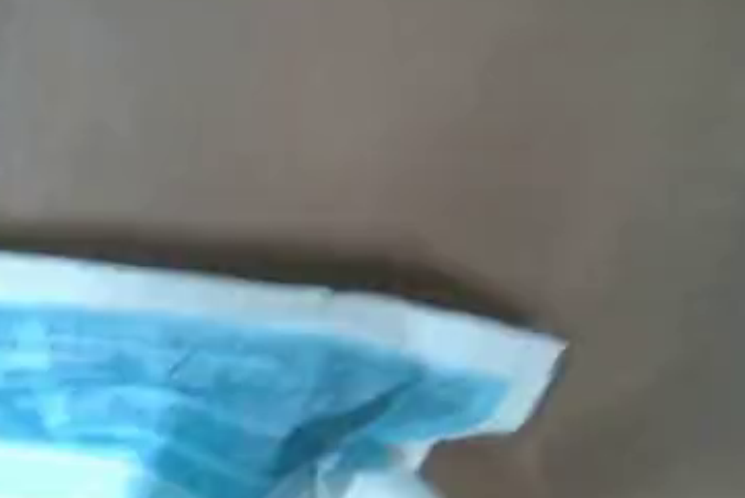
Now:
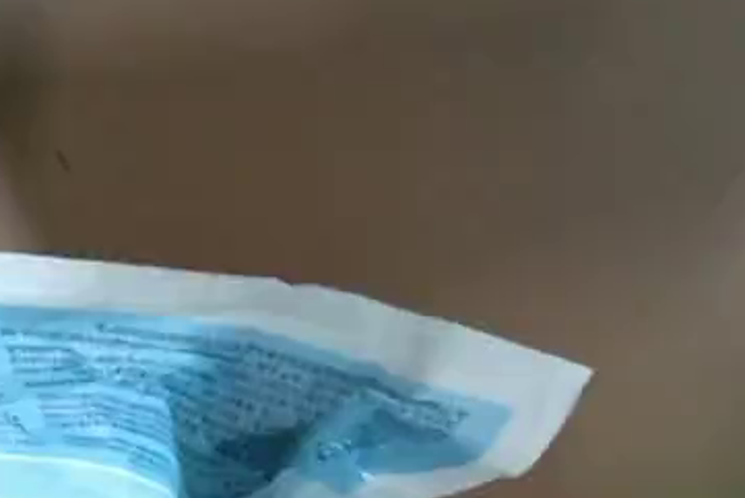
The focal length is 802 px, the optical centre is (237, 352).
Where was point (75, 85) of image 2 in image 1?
[224, 228]
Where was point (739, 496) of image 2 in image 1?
out of view
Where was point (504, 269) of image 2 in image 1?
out of view
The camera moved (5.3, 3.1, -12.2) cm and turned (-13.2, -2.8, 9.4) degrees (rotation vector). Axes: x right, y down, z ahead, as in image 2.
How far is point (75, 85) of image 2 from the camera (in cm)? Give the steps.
Same point in image 1: (224, 228)
Lens distortion: small
Corrected for the turn = (224, 228) rotated by (13.2, 2.8, -9.4) degrees = (226, 30)
Disparity in x = 226 - 75 = 151 px
Pixels from centre = 226 - 237 = -11 px
Depth = (focal length × move right - pixels from centre × move ahead) / disparity = (802 × 5.3 - (-11) × (-12.2)) / 151 = (4250.6 - 134.2) / 151 = 4116.4 / 151 = 27.3 cm
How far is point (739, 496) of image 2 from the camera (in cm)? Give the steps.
Same point in image 1: out of view, so can't triangulate
Depth by eye ≈ 38.0 cm
